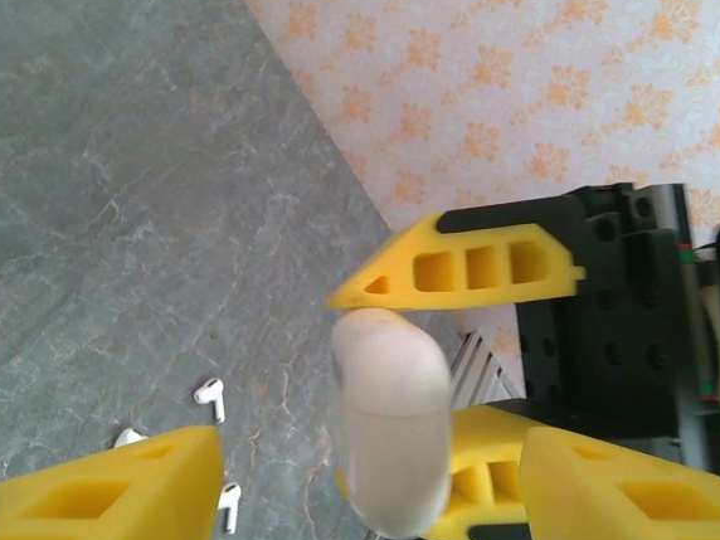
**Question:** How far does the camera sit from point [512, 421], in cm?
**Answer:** 14.0

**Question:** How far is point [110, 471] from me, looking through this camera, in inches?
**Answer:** 2.9

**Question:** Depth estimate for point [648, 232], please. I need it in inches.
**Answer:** 5.0

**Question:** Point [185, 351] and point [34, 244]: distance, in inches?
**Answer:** 5.1

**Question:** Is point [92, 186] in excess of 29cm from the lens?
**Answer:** Yes

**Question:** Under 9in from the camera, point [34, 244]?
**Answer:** No

